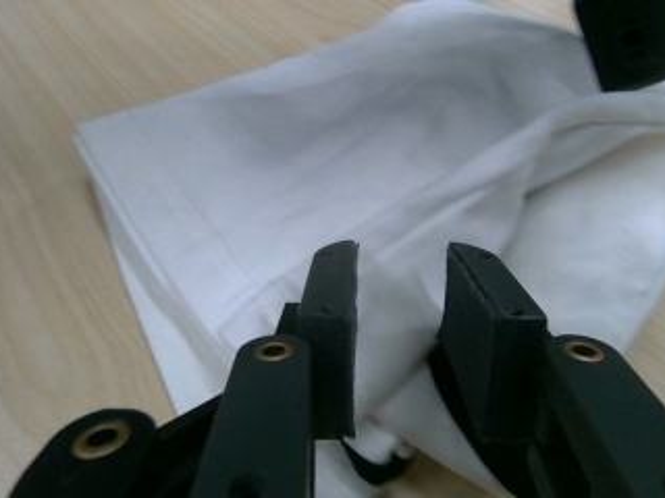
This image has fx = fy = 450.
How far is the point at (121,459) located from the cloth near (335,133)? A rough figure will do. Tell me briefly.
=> Estimated: 6 in.
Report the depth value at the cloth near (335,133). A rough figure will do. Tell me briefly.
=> Somewhere near 7 in.
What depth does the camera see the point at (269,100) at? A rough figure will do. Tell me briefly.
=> About 7 in.
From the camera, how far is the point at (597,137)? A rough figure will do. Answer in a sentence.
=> The camera is 5 in from the point at (597,137).
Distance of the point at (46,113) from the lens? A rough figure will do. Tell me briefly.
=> Estimated at 9 in.
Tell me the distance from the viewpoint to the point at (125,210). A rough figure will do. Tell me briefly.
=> Estimated at 6 in.
